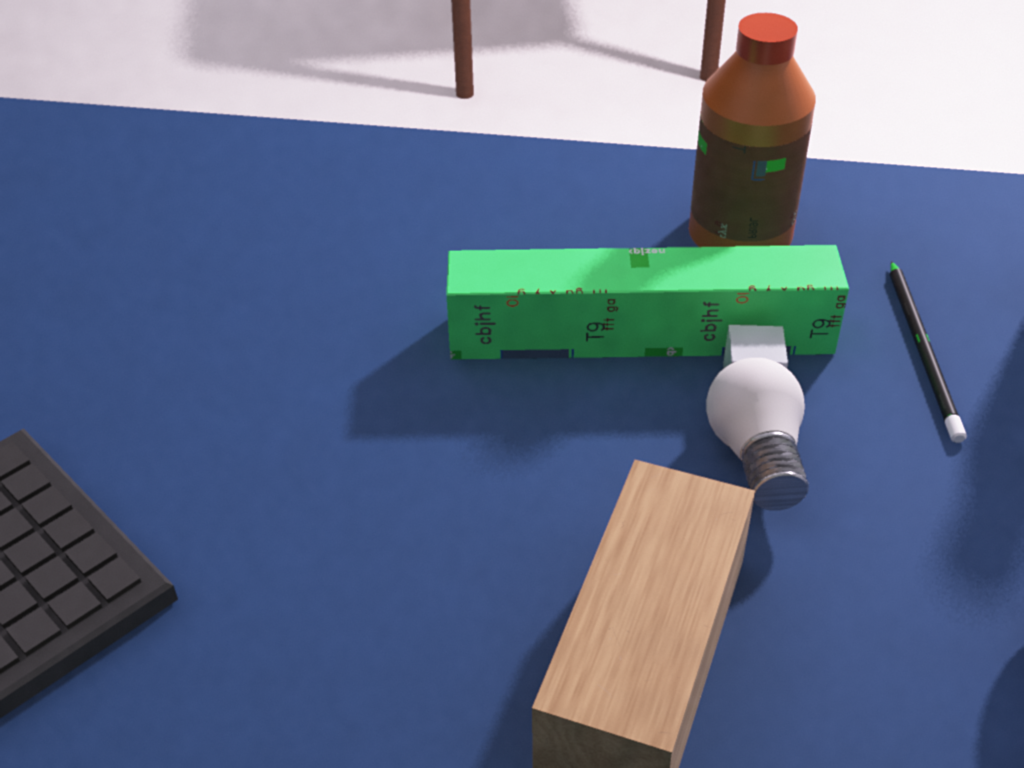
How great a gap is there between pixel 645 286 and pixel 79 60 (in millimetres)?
1704

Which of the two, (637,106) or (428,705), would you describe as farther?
(637,106)

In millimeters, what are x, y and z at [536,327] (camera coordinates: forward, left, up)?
(658, -12, 28)

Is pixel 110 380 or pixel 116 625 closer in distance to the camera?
pixel 116 625

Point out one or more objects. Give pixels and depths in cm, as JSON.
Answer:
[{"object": "bottle", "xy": [752, 140], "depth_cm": 67.2}, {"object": "bulb", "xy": [762, 428], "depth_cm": 58.6}]

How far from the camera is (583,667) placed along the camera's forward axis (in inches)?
19.03

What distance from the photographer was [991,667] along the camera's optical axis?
0.54 metres

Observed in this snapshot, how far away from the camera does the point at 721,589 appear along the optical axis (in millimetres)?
508

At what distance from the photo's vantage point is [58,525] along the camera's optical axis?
57.6cm

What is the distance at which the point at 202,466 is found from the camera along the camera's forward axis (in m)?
0.62

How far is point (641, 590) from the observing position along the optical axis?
50.8cm

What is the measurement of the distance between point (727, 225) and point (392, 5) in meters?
1.63

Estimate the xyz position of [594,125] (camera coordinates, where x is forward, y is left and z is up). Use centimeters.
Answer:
(193.9, -12.2, 38.4)

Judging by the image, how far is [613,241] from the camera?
743 mm

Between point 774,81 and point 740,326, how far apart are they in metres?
0.13

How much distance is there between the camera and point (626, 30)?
2139 millimetres

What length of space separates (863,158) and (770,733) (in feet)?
4.87

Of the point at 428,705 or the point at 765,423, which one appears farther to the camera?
the point at 765,423
